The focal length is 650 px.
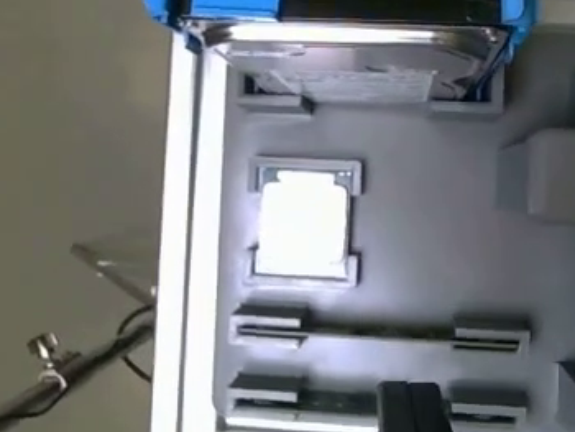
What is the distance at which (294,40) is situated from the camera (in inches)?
7.40

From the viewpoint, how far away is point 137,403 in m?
1.303

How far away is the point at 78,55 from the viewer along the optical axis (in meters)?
1.293

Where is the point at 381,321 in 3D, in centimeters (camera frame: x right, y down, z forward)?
(4.9, 5.3, 33.1)

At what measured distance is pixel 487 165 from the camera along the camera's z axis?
317mm

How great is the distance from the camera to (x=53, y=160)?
51.71 inches

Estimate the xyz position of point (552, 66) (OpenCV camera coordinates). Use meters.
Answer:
(0.133, -0.075, 0.308)

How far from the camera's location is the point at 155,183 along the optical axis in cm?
126.5

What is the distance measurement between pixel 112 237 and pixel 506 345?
1.079 m

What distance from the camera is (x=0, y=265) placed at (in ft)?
4.426

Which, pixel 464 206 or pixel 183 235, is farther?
pixel 183 235

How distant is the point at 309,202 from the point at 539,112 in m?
0.124

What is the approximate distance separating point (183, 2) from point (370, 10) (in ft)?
0.181

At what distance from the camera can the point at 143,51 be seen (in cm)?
126.2

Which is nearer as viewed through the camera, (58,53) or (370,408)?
(370,408)

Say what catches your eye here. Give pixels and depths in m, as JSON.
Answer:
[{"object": "grey plastic parts tray", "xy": [429, 204], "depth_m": 0.323}]

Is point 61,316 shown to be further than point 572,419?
Yes

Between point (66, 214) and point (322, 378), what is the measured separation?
107.2 centimetres
